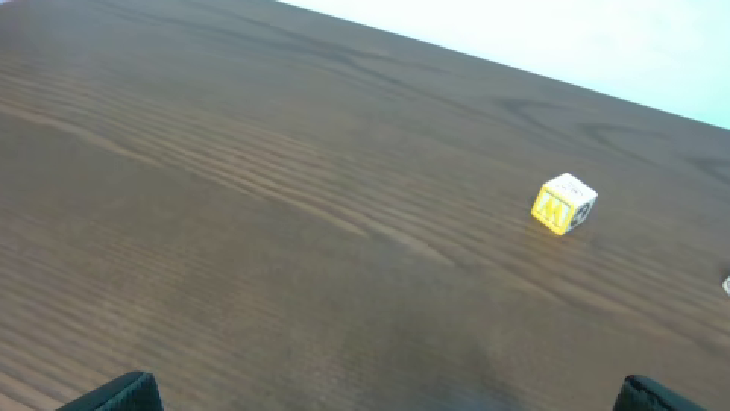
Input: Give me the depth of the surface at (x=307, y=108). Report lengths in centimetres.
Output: I'd estimate 44.6 centimetres.
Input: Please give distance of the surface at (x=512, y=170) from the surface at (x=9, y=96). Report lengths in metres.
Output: approx 0.409 metres
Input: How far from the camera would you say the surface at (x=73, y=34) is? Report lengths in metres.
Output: That's 0.492 metres.
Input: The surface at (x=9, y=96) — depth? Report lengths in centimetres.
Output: 40.0 centimetres or so.
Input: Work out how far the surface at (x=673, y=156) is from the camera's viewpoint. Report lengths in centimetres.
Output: Close to 47.3 centimetres.
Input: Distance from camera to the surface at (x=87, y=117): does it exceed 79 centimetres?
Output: No.
